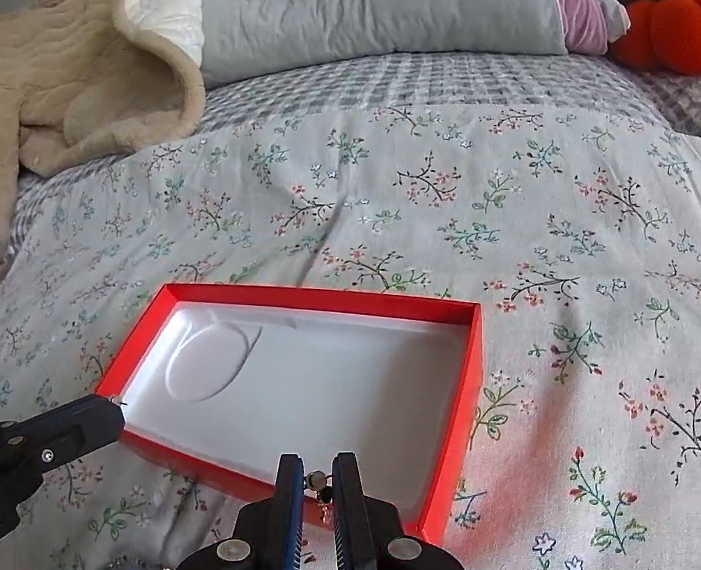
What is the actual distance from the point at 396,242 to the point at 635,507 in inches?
9.06

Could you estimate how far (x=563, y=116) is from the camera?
34.2 cm

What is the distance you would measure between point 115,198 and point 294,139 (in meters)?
0.258

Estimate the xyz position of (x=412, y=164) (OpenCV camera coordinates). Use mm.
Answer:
(54, -106, 362)

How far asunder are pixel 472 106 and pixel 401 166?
0.318ft

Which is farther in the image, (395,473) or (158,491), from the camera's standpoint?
(158,491)

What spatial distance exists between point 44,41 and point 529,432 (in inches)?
44.97

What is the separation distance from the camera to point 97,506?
0.653 ft

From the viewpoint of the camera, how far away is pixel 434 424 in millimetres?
151

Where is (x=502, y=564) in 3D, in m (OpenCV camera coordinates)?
(0.064, 0.109, 0.138)

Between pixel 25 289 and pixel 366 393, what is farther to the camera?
pixel 25 289

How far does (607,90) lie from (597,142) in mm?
158

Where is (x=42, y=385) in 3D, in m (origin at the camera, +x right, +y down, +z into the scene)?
(-0.258, 0.074, 0.286)

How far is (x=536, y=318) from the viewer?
22.6 centimetres

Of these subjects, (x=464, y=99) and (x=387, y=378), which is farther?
(x=464, y=99)

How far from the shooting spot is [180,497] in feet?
0.655

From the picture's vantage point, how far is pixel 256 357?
8.14 inches

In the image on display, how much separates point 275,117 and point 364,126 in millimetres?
114

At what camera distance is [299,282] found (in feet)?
0.960

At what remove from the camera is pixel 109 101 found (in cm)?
68.5

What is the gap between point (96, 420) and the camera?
143 millimetres

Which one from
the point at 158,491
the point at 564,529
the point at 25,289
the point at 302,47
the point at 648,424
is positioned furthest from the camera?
the point at 302,47

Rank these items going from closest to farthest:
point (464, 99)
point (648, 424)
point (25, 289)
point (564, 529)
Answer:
1. point (564, 529)
2. point (648, 424)
3. point (464, 99)
4. point (25, 289)
